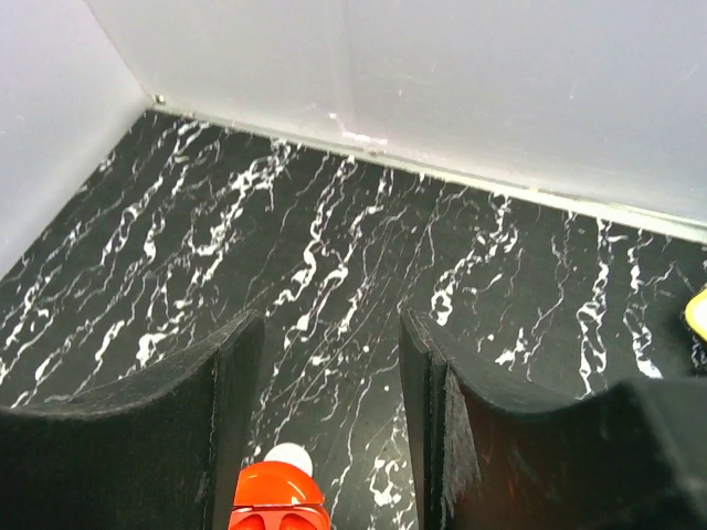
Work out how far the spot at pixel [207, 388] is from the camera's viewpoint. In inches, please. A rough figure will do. 3
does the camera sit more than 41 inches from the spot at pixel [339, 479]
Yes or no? No.
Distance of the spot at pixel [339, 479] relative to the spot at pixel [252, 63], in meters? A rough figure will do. 0.53
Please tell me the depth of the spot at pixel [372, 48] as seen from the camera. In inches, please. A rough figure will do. 20
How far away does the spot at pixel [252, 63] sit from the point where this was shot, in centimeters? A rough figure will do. 59
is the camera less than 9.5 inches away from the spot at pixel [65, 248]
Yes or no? No.
